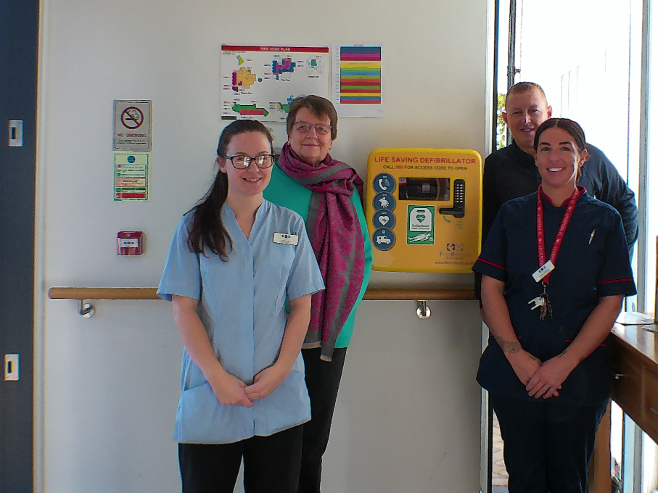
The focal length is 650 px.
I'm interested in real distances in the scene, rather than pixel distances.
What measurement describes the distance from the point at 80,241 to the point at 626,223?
2.20m

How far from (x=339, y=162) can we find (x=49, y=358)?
151 cm

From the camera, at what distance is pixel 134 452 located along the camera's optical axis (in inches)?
112

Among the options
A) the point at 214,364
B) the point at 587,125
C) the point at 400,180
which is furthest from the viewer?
the point at 587,125

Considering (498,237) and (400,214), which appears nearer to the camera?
(498,237)

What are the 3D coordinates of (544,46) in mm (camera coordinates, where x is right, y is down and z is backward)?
(1311, -1218, -3870)

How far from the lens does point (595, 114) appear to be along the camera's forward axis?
11.0 ft

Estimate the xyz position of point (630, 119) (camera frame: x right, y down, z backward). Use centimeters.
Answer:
(138, -59, -288)

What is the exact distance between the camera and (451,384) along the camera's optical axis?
8.91 feet

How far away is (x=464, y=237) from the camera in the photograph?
8.22 feet

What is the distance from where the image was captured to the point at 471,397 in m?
2.71

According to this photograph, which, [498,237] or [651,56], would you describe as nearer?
[498,237]

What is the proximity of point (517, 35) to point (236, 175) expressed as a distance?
5.18 feet

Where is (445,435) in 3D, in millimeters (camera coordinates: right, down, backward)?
(497, 802, -2725)

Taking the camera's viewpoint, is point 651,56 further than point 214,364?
Yes

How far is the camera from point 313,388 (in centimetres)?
232

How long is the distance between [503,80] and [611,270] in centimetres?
126

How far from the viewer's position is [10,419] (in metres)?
2.86

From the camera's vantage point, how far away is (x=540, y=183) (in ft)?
7.16

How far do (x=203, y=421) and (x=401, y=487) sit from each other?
3.88ft

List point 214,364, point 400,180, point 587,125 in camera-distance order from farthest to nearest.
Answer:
point 587,125
point 400,180
point 214,364

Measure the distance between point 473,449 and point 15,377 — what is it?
1.92 metres

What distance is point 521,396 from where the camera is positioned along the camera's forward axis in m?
2.01
